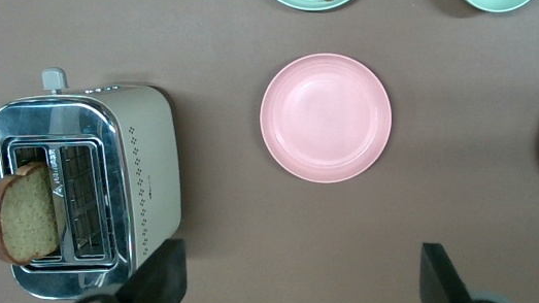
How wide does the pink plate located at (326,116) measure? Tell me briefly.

Roughly 8.0 inches.

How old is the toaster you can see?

I can't tell the toaster's age from a photo.

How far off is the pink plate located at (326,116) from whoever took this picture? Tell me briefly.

The depth is 24.6 inches.

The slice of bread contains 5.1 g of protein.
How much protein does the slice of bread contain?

5.1 g

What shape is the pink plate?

It's round.

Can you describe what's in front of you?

I see a toaster with a slice of bread in one slot, a pink plate on a grey-brown surface, parts of two mint-green dishes at the top edge, and my dark gripper fingers at the bottom.

